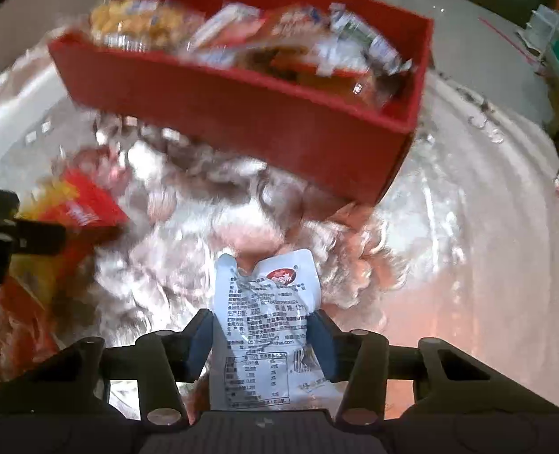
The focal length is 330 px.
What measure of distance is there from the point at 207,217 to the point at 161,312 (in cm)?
6.4

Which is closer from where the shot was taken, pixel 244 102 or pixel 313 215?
pixel 244 102

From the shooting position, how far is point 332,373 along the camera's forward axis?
9.7 centimetres

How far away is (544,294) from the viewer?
185 mm

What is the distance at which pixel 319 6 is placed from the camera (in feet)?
0.882

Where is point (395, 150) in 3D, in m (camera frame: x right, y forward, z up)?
(0.060, 0.161, 0.040)

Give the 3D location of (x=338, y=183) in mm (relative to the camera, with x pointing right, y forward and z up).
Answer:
(37, 202, 27)

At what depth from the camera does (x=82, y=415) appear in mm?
47

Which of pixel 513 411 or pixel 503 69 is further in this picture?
pixel 503 69

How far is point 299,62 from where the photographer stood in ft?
0.624

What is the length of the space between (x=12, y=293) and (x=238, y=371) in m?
0.172

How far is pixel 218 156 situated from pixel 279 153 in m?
0.046

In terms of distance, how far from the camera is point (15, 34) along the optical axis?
0.260 metres

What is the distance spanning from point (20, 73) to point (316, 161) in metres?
0.350

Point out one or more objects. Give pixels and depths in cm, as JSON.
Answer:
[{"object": "Trolli packet", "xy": [79, 208], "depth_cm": 17.0}, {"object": "red box", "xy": [247, 120], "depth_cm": 18.9}, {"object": "white printed sachet", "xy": [261, 333], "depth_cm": 13.4}]

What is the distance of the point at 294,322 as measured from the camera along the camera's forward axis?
13.7 centimetres

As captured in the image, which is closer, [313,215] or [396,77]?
[313,215]

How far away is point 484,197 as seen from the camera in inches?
8.73
